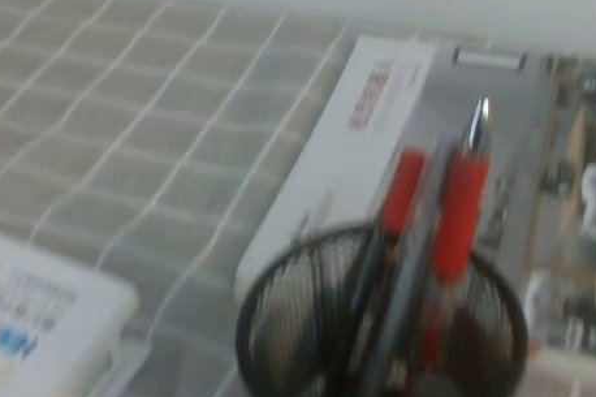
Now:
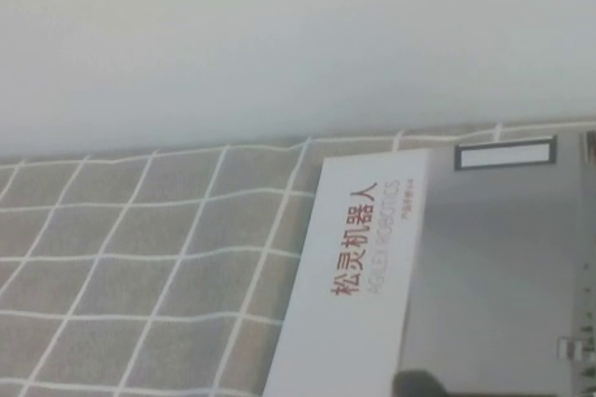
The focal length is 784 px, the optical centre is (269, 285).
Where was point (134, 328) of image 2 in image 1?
[196, 126]
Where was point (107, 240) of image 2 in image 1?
[181, 63]
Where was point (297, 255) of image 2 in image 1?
[326, 99]
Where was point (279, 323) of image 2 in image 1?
[304, 140]
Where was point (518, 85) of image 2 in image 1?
[511, 13]
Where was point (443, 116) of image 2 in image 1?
[452, 26]
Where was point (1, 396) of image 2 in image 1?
[92, 152]
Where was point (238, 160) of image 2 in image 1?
[292, 26]
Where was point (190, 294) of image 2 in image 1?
[242, 110]
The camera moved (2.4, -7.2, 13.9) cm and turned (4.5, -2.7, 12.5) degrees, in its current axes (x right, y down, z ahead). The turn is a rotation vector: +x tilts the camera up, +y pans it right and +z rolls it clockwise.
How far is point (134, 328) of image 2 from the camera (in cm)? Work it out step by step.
Match in image 1: (196, 126)
Lens distortion: small
Corrected for the turn = (196, 126) rotated by (-4.5, 2.7, -12.5) degrees = (208, 204)
Disparity in y = 204 - 328 = -124 px
Pixels from centre = 204 - 285 = -81 px
Depth = (focal length × move down - pixels from centre × move ahead) / disparity = (784 × (-7.2) - (-81) × 13.9) / (-124) = (-5644.8 - (-1125.9)) / (-124) = -4518.9 / (-124) = 36.4 cm
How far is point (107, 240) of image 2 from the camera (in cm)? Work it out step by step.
Match in image 1: (181, 63)
Lens distortion: small
Corrected for the turn = (181, 63) rotated by (-4.5, 2.7, -12.5) degrees = (181, 148)
Disparity in y = 148 - 240 = -92 px
Pixels from centre = 148 - 285 = -137 px
Depth = (focal length × move down - pixels from centre × move ahead) / disparity = (784 × (-7.2) - (-137) × 13.9) / (-92) = (-5644.8 - (-1904.3)) / (-92) = -3740.5 / (-92) = 40.7 cm
